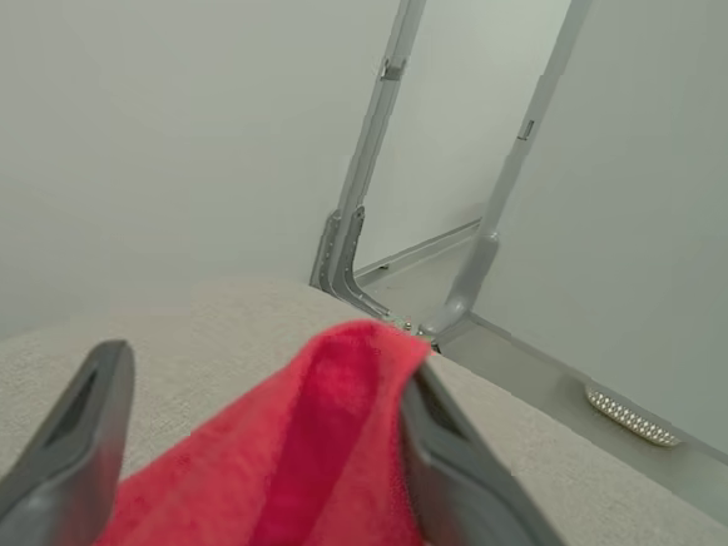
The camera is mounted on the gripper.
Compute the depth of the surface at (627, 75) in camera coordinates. about 755 millimetres
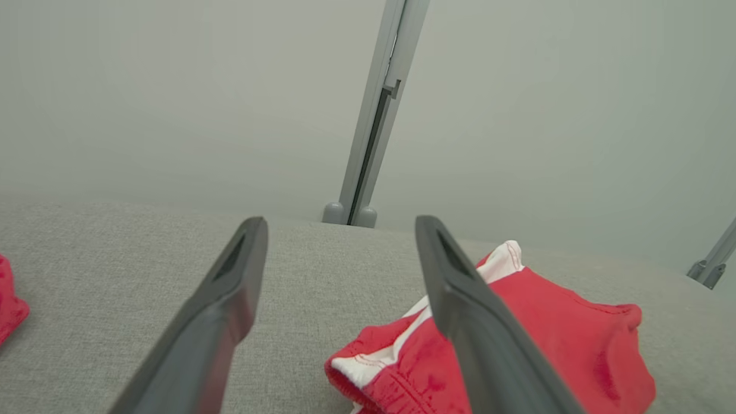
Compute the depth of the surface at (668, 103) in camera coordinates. about 781 millimetres
